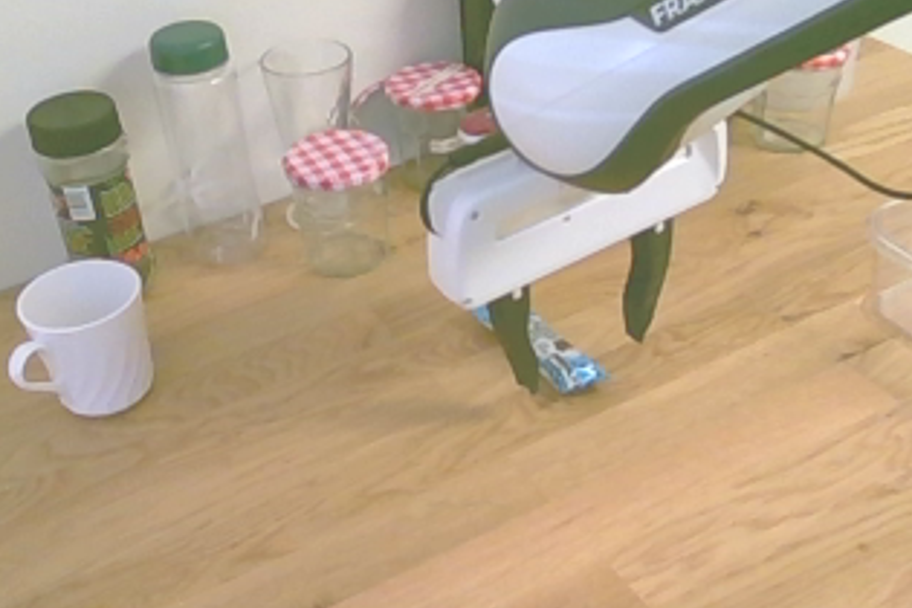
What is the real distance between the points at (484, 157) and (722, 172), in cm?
17.2
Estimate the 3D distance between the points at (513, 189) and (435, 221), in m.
0.05
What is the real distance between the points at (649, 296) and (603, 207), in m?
0.10
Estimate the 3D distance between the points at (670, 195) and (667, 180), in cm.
1.2
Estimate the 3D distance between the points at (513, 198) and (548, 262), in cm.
5.7
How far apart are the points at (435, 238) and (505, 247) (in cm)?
4.0
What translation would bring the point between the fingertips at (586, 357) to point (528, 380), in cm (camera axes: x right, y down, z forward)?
-4.1, 1.4, -2.4
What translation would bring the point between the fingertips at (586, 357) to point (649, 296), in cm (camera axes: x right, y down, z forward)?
3.9, -4.0, -1.7
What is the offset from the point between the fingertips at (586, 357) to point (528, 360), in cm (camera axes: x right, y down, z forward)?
-4.3, 0.0, -4.5
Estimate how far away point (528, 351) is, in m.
0.71
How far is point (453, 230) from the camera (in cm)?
62.4
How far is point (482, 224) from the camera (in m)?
0.63
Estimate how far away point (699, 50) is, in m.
0.42
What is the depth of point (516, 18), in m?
0.47
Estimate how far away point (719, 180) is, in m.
0.71
